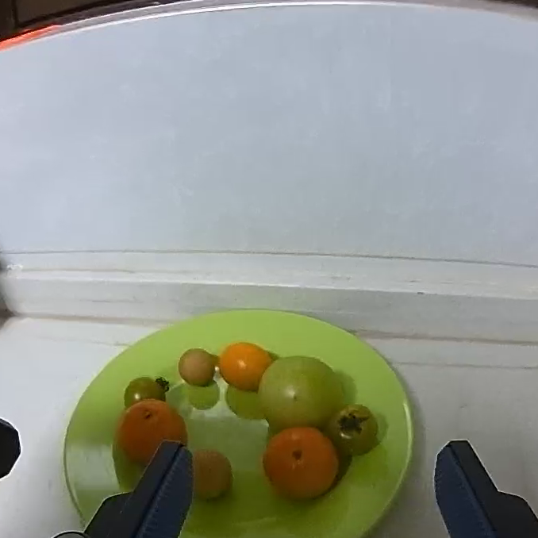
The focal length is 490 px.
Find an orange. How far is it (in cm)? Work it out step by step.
Pixel: (300, 460)
Opposite edges: (263, 463), (338, 463)
Size in the image = 338 - 263 = 75 px
Physical size ≈ 4.0 cm
Distance from the camera = focal length * physical size / size in the image = 490 * 4.0 / 75 = 26.1 cm
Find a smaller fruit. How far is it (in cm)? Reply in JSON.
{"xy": [194, 364], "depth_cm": 32.3}
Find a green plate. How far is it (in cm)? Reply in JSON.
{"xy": [251, 536], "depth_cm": 23.9}
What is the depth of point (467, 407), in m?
0.321
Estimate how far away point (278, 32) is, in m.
0.266
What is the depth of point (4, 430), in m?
0.107
